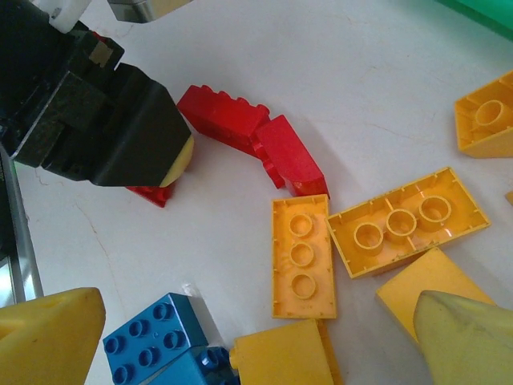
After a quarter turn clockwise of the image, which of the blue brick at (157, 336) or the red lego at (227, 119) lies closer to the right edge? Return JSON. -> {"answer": "the red lego"}
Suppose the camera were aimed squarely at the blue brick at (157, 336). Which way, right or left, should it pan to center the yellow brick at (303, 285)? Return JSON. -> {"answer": "right"}
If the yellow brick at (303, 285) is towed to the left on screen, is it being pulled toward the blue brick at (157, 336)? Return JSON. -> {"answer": "yes"}
